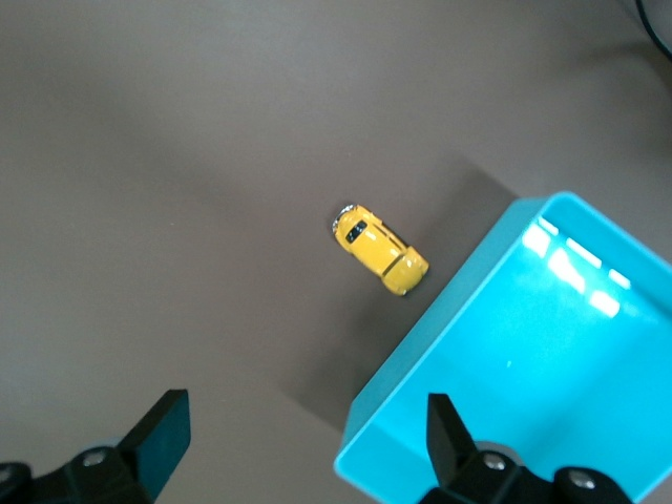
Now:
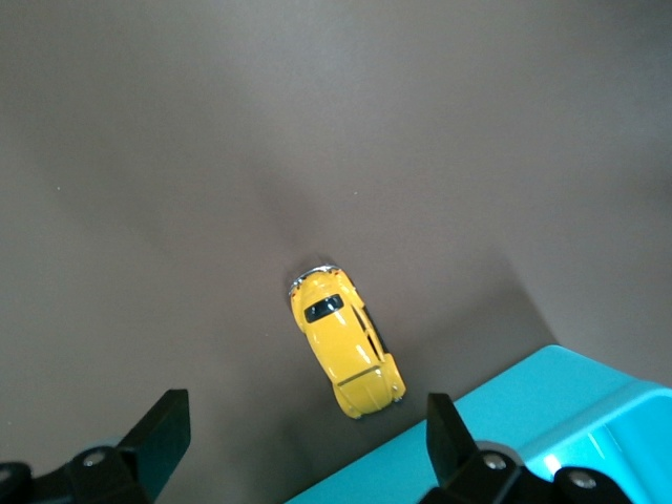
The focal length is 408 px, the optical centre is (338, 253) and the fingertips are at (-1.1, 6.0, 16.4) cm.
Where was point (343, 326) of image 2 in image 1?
[373, 238]
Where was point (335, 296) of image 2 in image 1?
[360, 222]
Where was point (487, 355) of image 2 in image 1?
[475, 223]
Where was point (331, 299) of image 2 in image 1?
[358, 224]
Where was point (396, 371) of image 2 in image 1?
[418, 255]
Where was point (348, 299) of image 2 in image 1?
[369, 221]
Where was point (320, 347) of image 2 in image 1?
[363, 256]
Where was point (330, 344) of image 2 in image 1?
[369, 253]
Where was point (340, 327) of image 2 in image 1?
[371, 240]
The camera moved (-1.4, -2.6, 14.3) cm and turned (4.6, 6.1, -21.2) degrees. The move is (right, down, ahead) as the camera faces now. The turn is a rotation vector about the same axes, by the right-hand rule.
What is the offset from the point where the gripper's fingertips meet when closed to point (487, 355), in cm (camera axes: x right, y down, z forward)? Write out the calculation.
Same point in image 1: (475, 223)
Lens distortion: small
Without the rotation = (475, 223) rotated by (-4.6, -6.1, 21.2) degrees = (425, 298)
Shift in x = 425 − 487 = -62 px
Pixels from centre = 425 − 338 = 87 px
Depth = (focal length × move right − pixels from centre × move ahead) / shift = (408 × (-1.4) − 87 × 14.3) / (-62) = (-571.2 − 1244.1) / (-62) = -1815.3 / (-62) = 29.3 cm
Right of the camera = (x − centre x) × depth / focal length = (487 − 338) × 29.3 / 408 = 10.7 cm
Down from the camera = (y − centre y) × depth / focal length = (355 − 253) × 29.3 / 408 = 7.3 cm
From the fingertips = (right, down, depth) − fingertips = (10.7, 7.3, 29.3) − (-1.1, 6.0, 16.4) = (11.8, 1.3, 12.9) cm
Between the fingers? no
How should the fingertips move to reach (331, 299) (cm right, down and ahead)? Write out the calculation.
Same point in image 1: (358, 224)
Lens distortion: small
Without the rotation = (358, 224) rotated by (-4.6, -6.1, 21.2) degrees = (319, 257)
Shift in y = 257 − 299 = -42 px
Pixels from centre = 257 − 253 = 4 px
Depth = (focal length × move down − pixels from centre × move ahead) / shift = (408 × (-2.6) − 4 × 14.3) / (-42) = (-1060.8 − 57.2) / (-42) = -1118 / (-42) = 26.6 cm
Right of the camera = (x − centre x) × depth / focal length = (331 − 338) × 26.6 / 408 = -0.5 cm
Down from the camera = (y − centre y) × depth / focal length = (299 − 253) × 26.6 / 408 = 3.0 cm
From the fingertips = (right, down, depth) − fingertips = (-0.5, 3.0, 26.6) − (-1.1, 6.0, 16.4) = (0.6, -3.0, 10.2) cm
Between the fingers? no
